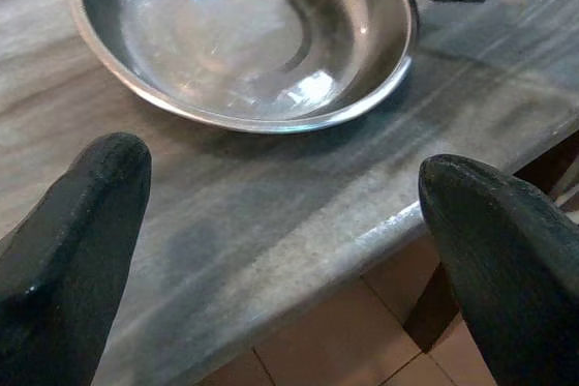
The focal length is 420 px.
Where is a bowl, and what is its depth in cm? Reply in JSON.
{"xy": [237, 31], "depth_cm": 23.0}
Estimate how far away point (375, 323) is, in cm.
85.4
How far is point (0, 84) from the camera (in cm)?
21.0
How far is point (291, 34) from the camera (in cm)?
23.2
